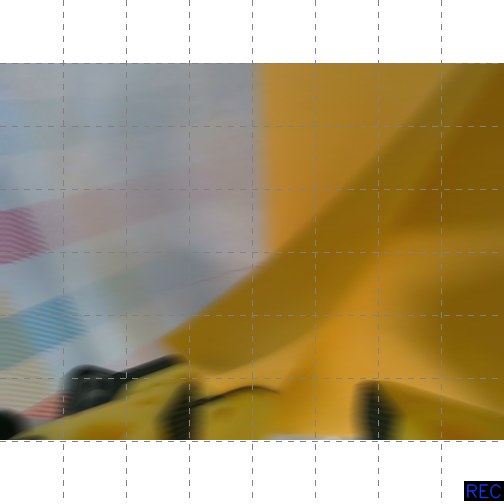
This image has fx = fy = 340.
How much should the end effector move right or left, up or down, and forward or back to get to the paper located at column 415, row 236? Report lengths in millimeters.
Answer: Right by 36 mm, up by 42 mm and forward by 16 mm.
